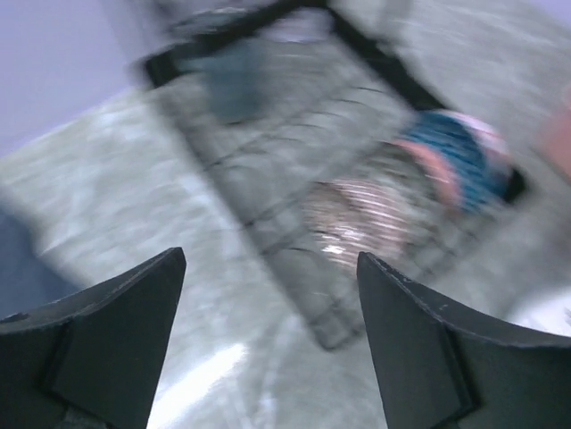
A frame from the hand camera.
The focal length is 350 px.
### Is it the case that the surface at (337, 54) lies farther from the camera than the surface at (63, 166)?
yes

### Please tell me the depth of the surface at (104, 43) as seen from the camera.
17.0 in

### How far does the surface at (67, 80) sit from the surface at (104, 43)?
2.7 in

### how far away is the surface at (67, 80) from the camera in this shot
17.3 in

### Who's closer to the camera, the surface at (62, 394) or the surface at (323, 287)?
the surface at (62, 394)

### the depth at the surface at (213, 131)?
18.6 in

